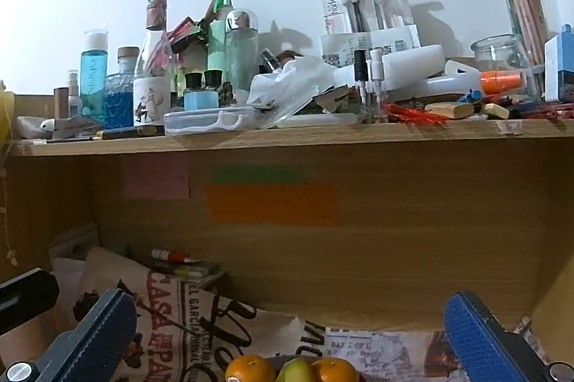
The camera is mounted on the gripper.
Give me the signed offset of the orange sticky note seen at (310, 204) from the camera along each of the axes x right, y down, z forward, in m.
Answer:
(0.030, 0.020, 0.546)
